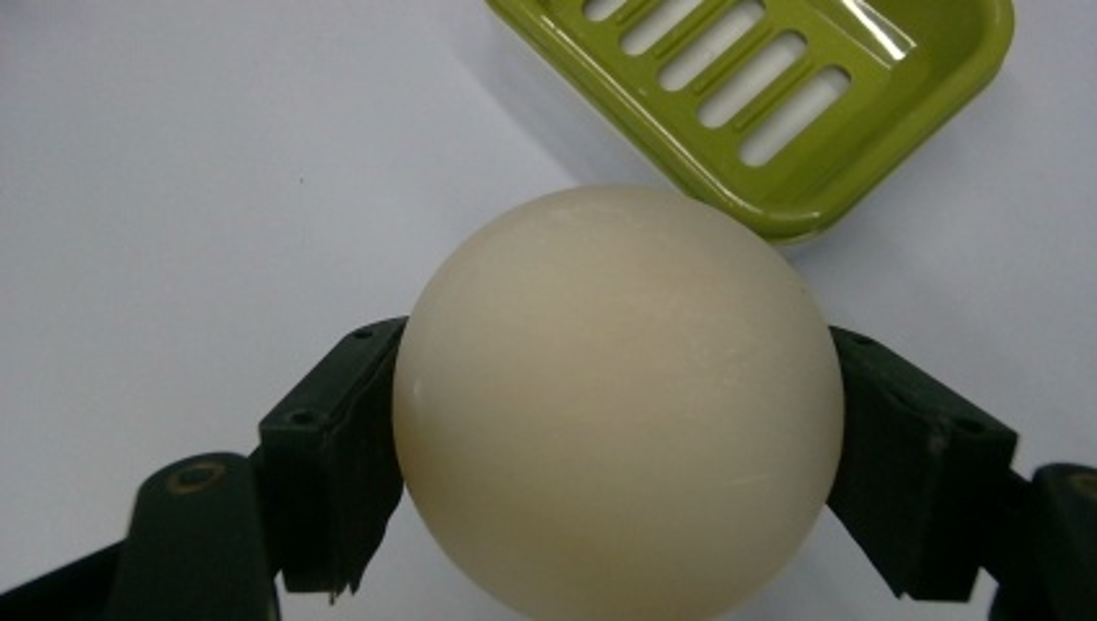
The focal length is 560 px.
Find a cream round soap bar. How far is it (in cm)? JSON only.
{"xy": [619, 407], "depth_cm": 7.1}
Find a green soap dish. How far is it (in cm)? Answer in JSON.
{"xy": [774, 97], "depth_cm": 16.9}
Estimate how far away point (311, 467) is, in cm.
6.6
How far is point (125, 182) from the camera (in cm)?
20.2
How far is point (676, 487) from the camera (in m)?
0.070
